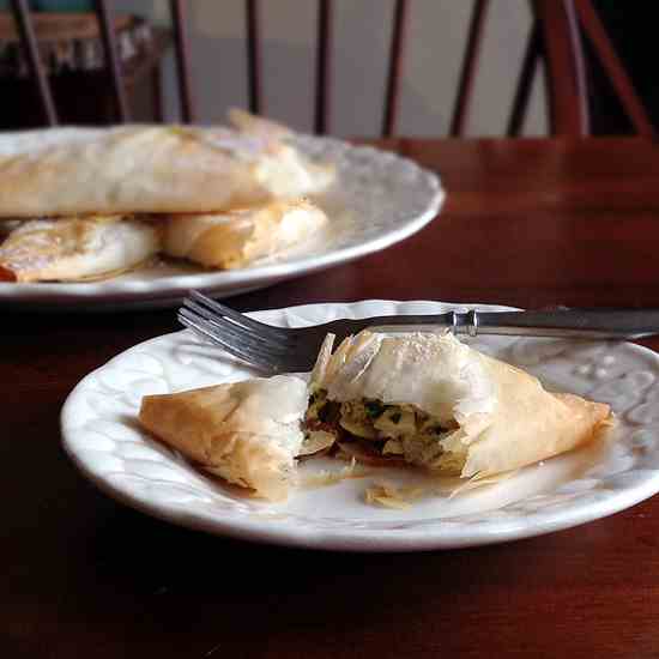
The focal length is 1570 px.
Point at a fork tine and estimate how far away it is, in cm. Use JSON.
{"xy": [239, 337], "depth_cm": 52.4}
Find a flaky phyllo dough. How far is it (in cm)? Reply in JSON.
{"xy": [378, 413], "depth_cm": 47.0}
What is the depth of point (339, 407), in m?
0.48
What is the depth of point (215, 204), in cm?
67.7
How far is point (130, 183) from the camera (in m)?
0.68
